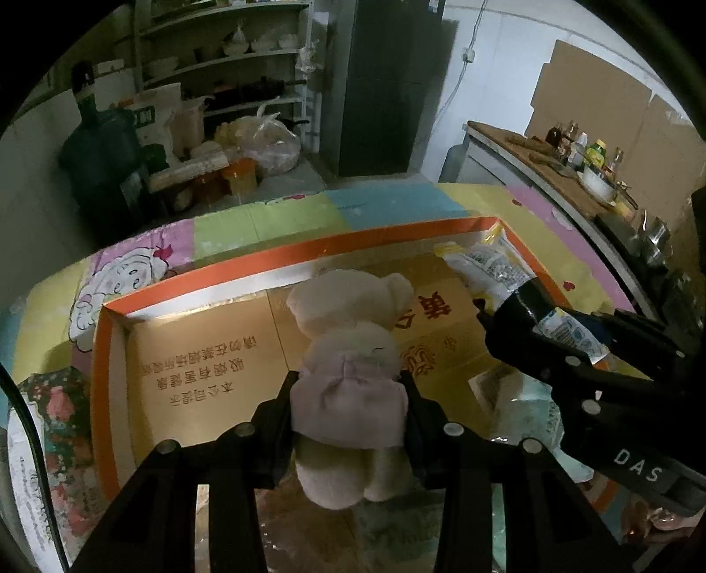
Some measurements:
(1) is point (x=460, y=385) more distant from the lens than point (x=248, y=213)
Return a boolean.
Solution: false
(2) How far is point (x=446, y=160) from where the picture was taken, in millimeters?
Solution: 1257 millimeters
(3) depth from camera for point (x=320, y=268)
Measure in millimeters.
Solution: 168 millimeters
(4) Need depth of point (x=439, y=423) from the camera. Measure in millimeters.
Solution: 81 millimeters
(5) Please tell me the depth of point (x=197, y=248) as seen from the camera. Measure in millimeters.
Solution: 187 millimeters
